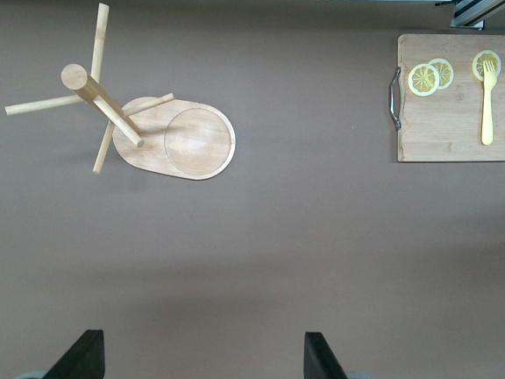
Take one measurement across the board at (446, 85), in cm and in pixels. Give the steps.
Real size ≈ 24.1 cm
Endpoints: (446, 34), (446, 161)
Size in pixels = 161 − 34 = 127 px
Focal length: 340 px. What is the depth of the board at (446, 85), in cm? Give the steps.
Depth = focal length × real size / size in pixels = 340 × 24.1 / 127 = 64.5 cm
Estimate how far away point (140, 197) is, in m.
0.617
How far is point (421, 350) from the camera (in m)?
0.682
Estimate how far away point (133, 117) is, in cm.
59.9
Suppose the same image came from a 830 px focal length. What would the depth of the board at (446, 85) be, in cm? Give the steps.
Depth = focal length × real size / size in pixels = 830 × 24.1 / 127 = 157.5 cm
